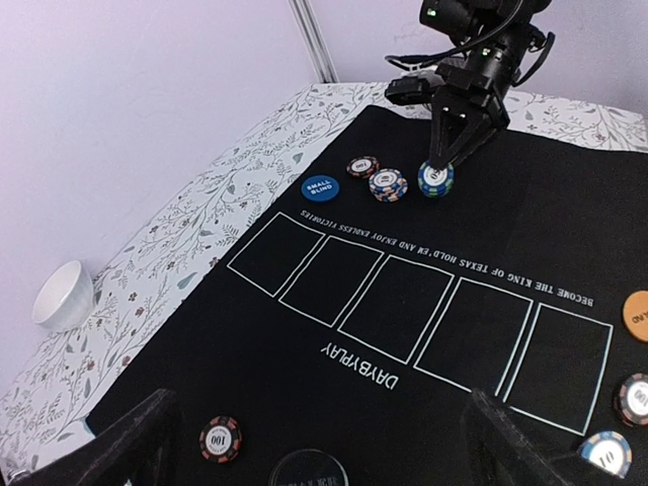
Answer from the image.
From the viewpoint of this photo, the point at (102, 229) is 51 centimetres away.
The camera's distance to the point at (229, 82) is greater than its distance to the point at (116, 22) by 20 centimetres.
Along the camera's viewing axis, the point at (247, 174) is 55 centimetres out.
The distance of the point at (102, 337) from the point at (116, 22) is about 49 centimetres.
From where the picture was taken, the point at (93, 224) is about 49 centimetres away.
